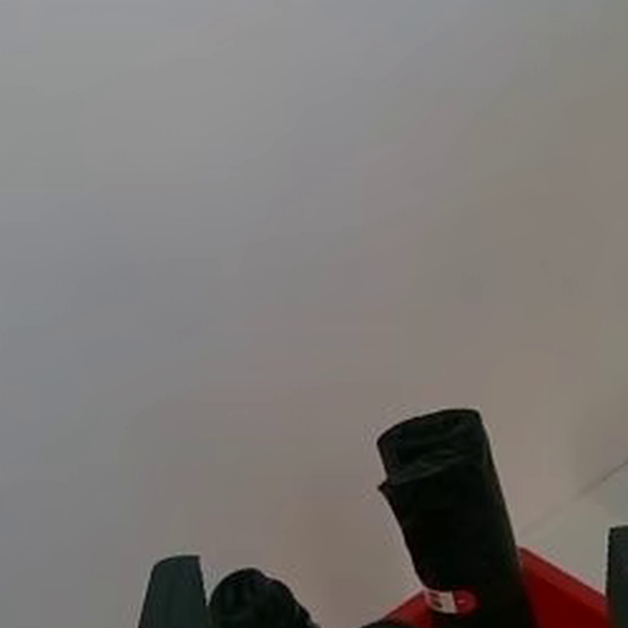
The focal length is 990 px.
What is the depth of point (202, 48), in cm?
49.2
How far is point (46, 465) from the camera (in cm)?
47.8
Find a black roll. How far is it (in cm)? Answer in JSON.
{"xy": [443, 488], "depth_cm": 40.5}
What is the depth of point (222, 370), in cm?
51.4
